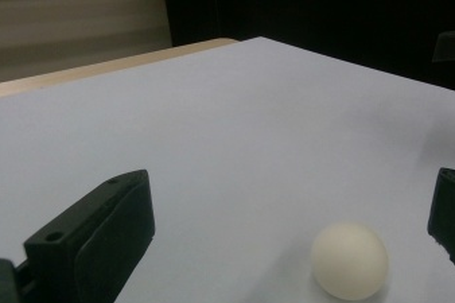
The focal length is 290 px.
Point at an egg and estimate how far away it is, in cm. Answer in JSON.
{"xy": [349, 253], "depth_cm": 14.6}
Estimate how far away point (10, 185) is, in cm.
21.0
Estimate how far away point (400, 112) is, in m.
0.361
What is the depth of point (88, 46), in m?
1.369
